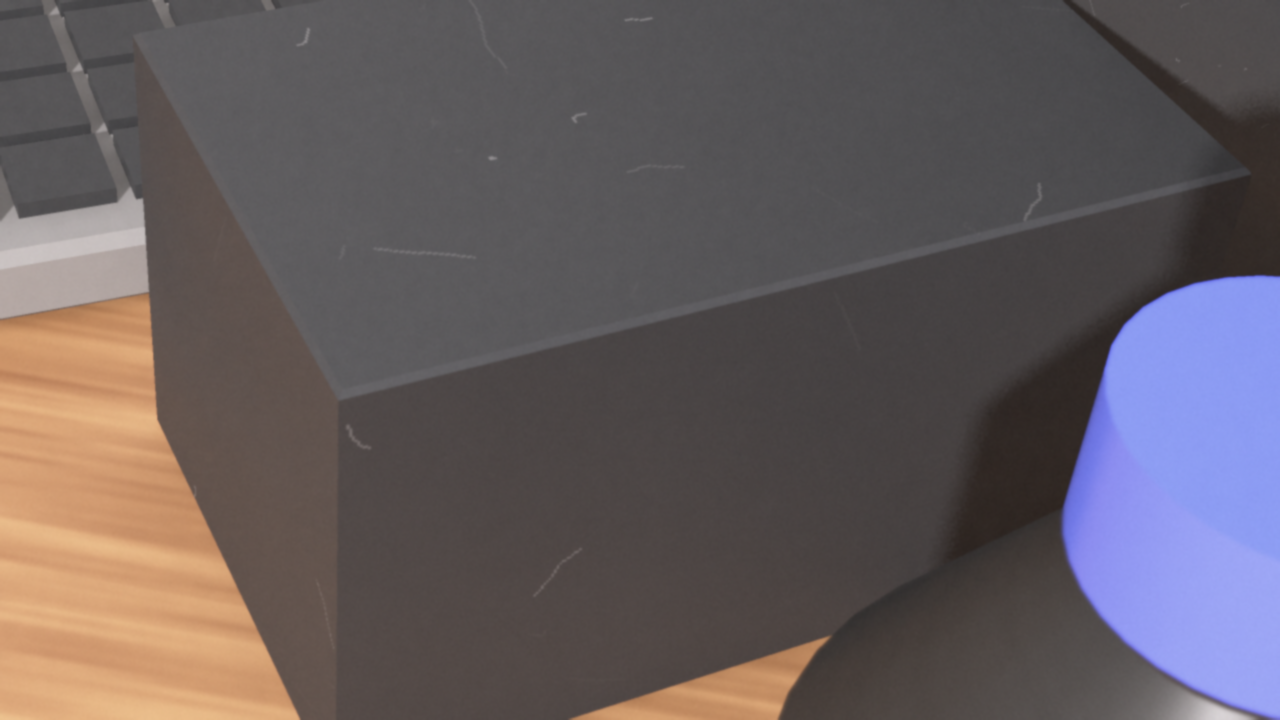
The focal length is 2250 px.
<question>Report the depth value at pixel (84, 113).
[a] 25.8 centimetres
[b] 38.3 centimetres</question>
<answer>b</answer>
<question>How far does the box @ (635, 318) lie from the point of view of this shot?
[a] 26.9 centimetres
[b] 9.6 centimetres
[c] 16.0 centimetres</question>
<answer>a</answer>
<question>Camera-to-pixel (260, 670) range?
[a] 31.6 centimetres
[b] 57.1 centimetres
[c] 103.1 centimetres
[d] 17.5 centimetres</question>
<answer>a</answer>
